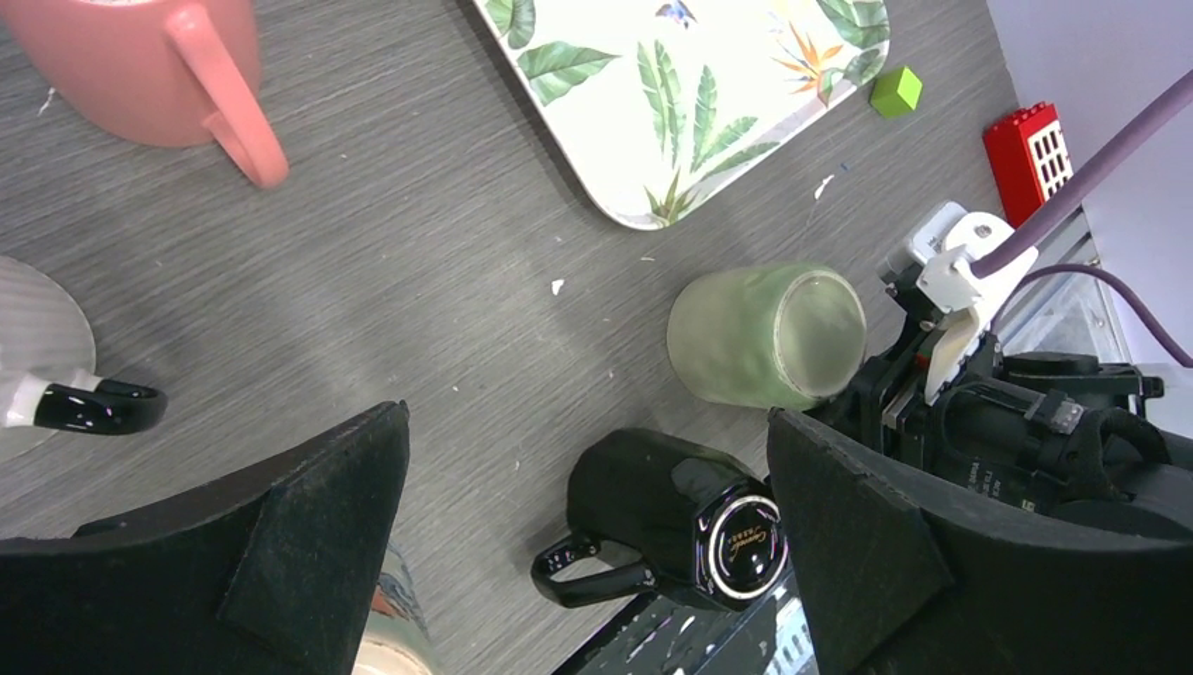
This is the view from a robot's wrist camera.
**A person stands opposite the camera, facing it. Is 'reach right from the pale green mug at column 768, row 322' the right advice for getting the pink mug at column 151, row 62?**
yes

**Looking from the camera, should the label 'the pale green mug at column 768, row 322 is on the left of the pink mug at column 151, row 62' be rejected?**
yes

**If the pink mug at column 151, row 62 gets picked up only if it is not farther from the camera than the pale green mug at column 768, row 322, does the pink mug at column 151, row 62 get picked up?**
yes

